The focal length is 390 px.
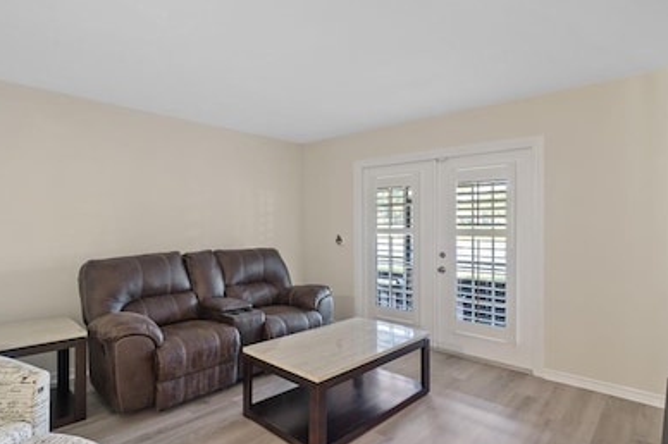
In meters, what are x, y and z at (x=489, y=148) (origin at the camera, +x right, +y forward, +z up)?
(1.38, 3.72, 0.66)

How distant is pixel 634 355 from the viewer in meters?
3.08

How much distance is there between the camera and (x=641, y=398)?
3.05 m

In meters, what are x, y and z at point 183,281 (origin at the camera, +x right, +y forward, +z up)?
(-1.41, 3.46, -0.55)

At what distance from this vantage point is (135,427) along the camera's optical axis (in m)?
2.35

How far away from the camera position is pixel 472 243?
12.7 feet

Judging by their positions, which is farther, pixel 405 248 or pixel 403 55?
pixel 405 248

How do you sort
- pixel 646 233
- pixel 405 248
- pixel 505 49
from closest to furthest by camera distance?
1. pixel 505 49
2. pixel 646 233
3. pixel 405 248

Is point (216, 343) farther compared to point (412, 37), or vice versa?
point (216, 343)

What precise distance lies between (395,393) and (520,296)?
1.45 meters

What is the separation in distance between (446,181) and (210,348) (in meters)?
2.71

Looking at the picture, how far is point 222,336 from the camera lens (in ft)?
9.52

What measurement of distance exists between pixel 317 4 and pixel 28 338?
2.64 meters

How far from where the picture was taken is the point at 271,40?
2264 millimetres

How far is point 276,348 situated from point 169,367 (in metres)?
0.74

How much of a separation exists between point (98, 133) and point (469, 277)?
3673 mm

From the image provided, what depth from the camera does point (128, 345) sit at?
2.44 m

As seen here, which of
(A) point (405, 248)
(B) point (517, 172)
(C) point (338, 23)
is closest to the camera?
(C) point (338, 23)

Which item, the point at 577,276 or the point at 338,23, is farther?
the point at 577,276

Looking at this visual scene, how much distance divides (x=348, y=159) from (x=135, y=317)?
3.05 m

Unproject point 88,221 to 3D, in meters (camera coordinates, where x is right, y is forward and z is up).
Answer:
(-2.15, 3.18, 0.01)

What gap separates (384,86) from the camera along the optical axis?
316cm

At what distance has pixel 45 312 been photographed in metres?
2.92
